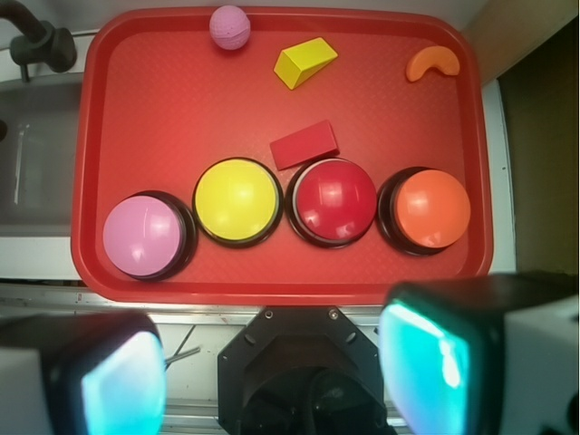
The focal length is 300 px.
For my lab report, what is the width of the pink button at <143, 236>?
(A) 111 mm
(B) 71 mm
B
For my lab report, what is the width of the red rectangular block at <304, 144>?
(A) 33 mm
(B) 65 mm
A
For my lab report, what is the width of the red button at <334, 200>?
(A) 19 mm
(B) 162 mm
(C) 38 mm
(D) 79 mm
D
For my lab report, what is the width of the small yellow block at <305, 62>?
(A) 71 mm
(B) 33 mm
B
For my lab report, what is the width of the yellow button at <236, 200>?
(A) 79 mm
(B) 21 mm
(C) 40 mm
A
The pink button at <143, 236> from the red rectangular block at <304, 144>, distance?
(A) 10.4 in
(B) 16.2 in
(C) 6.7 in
C
